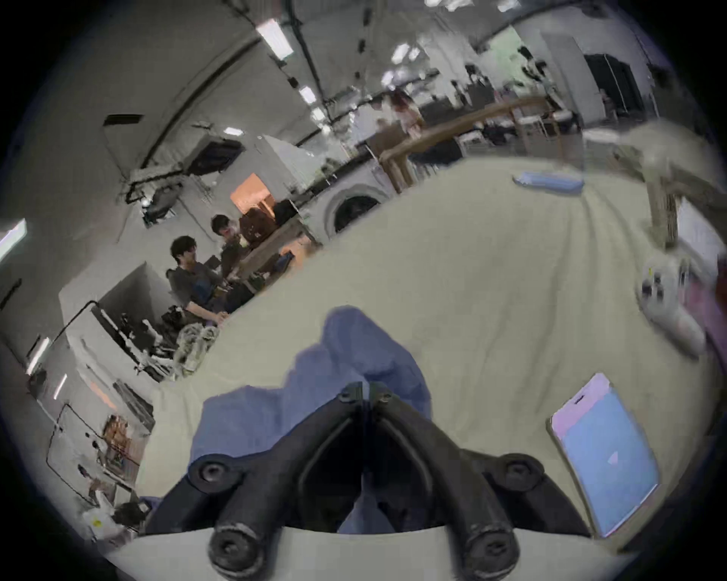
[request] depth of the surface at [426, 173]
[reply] Roughly 197.9 cm.
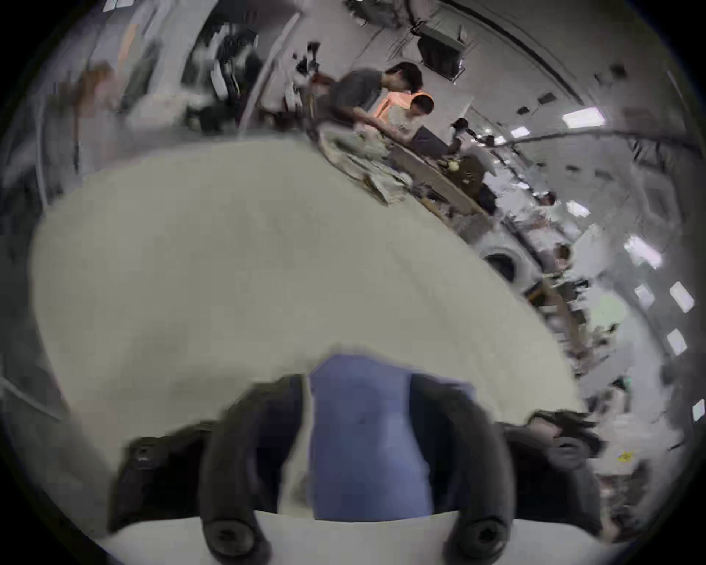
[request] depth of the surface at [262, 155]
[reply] Roughly 36.8 cm.
